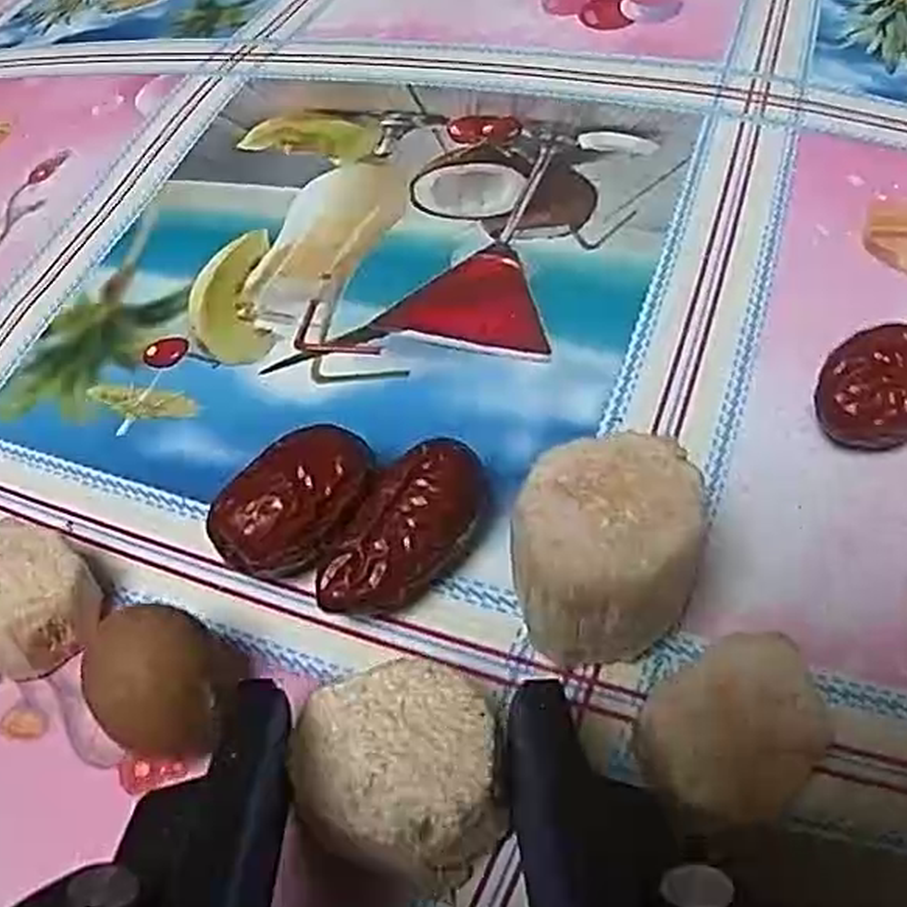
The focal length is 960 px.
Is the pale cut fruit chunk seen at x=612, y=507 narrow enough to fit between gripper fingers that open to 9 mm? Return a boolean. false
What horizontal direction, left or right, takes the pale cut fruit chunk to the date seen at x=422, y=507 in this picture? left
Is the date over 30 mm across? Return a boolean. false
